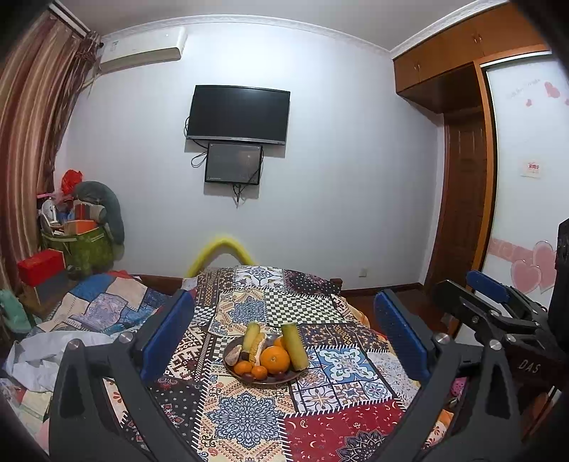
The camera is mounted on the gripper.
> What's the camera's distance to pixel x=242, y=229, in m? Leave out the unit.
1.64
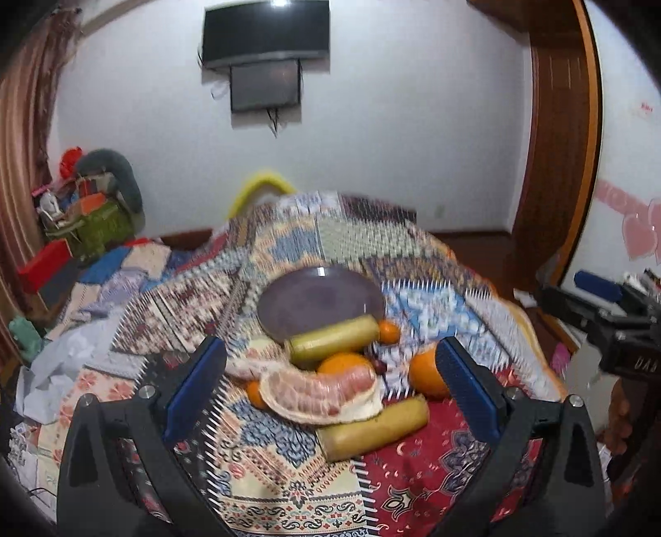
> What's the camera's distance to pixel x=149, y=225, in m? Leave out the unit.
1.42
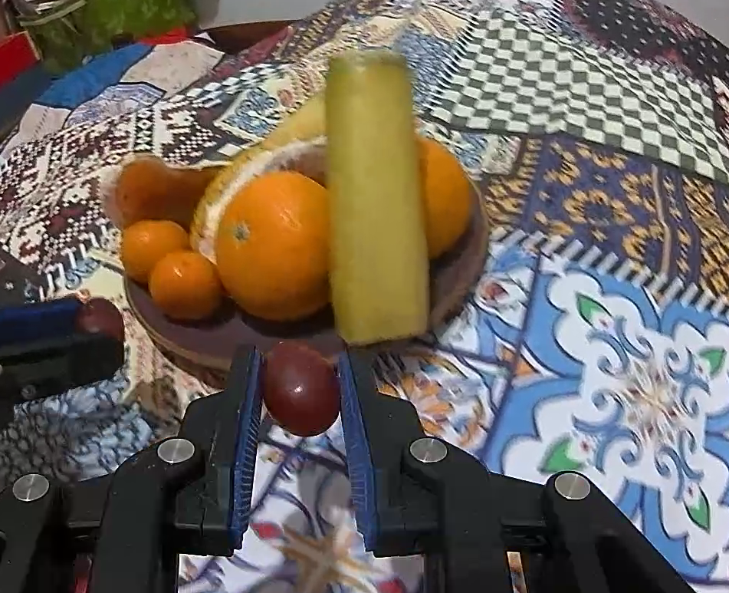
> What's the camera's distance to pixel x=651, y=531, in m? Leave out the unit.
0.14
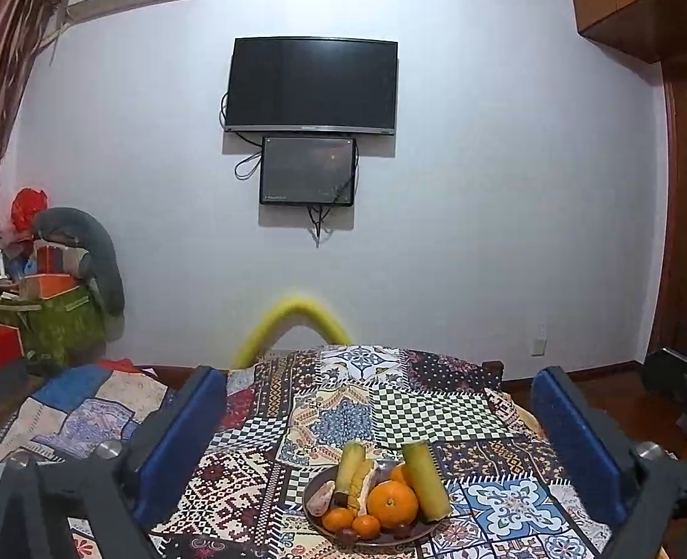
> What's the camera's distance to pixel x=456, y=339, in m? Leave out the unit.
1.78
